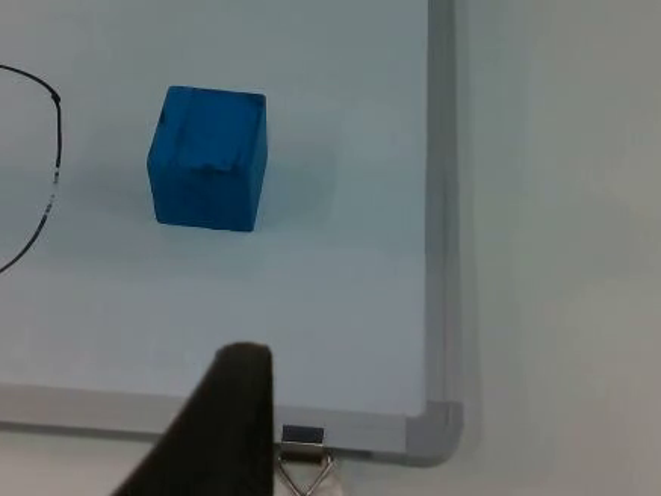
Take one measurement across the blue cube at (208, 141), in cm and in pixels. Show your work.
Real size: about 6.7 cm
Endpoints: (199, 225), (214, 92)
Size in the image = sqrt((214 - 199)^2 + (225 - 92)^2) = 134 px
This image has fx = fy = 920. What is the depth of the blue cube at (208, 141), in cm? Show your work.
Depth = focal length * real size / size in the image = 920 * 6.7 / 134 = 46.0 cm
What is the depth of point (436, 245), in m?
0.455
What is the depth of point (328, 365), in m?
0.412
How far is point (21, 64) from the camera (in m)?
0.538
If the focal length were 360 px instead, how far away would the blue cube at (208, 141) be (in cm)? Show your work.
Depth = focal length * real size / size in the image = 360 * 6.7 / 134 = 18.0 cm
